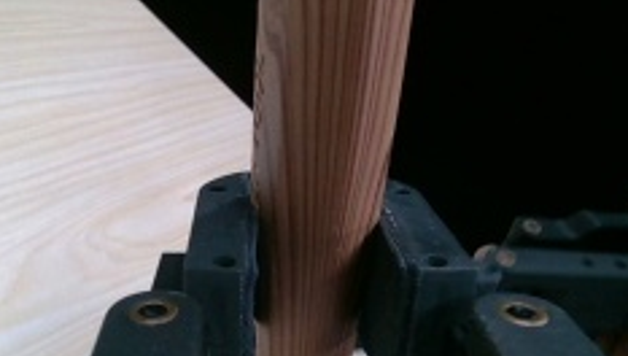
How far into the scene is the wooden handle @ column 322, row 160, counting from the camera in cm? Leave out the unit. 8.6
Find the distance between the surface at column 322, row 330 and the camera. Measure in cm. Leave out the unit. 10.1
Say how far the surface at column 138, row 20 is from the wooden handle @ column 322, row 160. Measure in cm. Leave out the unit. 46.1
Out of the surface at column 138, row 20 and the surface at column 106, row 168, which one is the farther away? surface at column 138, row 20
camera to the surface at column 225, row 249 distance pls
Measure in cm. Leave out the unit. 8.5
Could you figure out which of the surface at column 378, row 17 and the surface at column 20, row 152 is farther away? surface at column 20, row 152
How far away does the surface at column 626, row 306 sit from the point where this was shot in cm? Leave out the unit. 16.7
